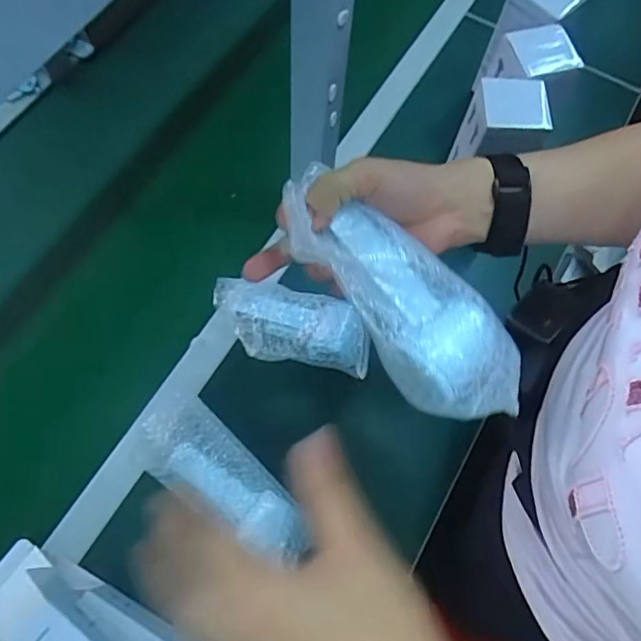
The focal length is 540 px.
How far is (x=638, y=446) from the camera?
21.0cm

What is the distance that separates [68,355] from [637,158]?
0.97 metres

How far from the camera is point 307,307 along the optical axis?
0.60m

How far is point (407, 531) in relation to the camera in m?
0.77

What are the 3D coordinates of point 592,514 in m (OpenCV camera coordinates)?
(0.115, 0.082, 0.228)

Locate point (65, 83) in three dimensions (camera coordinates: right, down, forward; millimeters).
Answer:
(-346, -321, 730)

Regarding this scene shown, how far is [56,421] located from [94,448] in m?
0.11

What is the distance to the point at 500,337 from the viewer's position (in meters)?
0.34

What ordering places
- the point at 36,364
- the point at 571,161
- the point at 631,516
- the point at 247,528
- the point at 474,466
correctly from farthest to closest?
the point at 36,364 → the point at 474,466 → the point at 247,528 → the point at 571,161 → the point at 631,516

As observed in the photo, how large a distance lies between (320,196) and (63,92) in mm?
597

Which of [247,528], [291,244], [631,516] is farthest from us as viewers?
[247,528]

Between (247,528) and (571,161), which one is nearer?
(571,161)

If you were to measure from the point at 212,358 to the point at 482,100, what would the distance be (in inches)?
17.03

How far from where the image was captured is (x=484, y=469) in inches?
21.91

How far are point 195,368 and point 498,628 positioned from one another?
0.43m

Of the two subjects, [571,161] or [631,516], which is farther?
[571,161]

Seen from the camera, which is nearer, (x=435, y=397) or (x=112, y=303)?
(x=435, y=397)

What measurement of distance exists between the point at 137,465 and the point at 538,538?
388 mm

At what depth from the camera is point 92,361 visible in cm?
104.9

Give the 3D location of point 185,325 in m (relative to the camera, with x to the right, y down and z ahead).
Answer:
(-0.289, 0.011, 1.148)

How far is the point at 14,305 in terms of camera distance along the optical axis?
90.4cm

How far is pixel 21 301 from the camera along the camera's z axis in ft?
2.97

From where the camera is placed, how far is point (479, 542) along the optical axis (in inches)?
22.01
